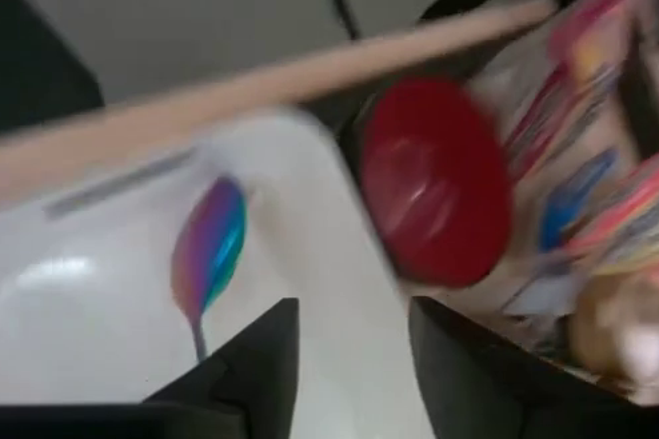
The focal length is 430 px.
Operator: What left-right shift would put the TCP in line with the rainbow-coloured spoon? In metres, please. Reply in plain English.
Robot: Estimate: 0.059 metres left.
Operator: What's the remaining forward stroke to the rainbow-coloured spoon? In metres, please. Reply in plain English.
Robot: The rainbow-coloured spoon: 0.081 metres.
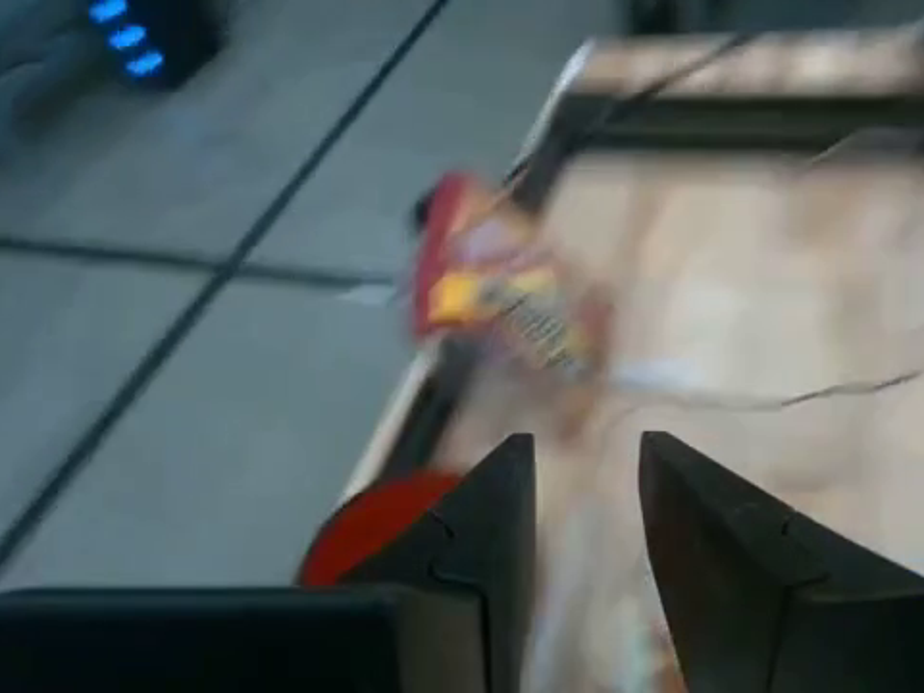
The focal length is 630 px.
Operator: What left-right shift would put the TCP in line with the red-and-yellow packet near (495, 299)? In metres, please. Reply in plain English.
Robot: Estimate: 0.035 metres left.
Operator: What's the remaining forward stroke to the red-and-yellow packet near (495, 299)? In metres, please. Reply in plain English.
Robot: The red-and-yellow packet near (495, 299): 0.232 metres.
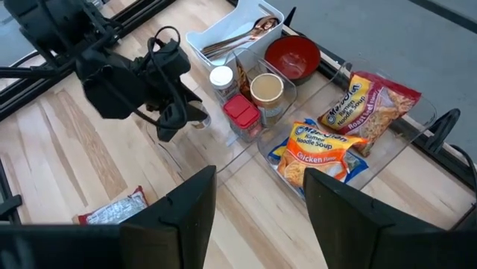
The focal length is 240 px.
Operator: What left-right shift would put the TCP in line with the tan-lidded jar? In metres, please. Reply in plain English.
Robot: Estimate: 0.037 metres right.
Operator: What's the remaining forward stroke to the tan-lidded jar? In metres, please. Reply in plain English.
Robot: The tan-lidded jar: 0.334 metres.
